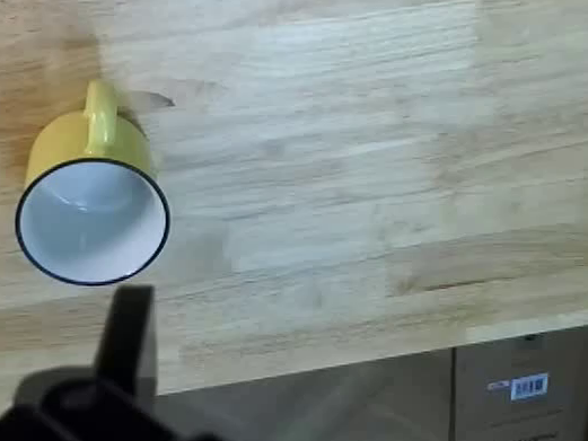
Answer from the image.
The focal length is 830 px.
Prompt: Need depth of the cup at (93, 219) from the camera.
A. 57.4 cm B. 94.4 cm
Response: A. 57.4 cm

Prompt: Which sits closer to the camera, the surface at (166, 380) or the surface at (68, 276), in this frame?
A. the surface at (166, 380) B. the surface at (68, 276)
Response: B. the surface at (68, 276)

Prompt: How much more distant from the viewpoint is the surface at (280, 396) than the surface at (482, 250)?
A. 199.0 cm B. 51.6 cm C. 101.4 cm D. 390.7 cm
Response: C. 101.4 cm

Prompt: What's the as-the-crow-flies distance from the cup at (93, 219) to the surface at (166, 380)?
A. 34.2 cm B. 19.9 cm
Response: B. 19.9 cm

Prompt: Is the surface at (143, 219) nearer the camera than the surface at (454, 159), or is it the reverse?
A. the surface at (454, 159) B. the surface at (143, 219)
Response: B. the surface at (143, 219)

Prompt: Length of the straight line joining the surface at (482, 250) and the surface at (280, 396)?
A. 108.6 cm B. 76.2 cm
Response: A. 108.6 cm

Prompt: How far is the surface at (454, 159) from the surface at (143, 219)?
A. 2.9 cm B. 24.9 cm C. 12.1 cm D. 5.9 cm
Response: B. 24.9 cm

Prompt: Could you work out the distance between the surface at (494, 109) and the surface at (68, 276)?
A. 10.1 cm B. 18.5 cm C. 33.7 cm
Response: C. 33.7 cm

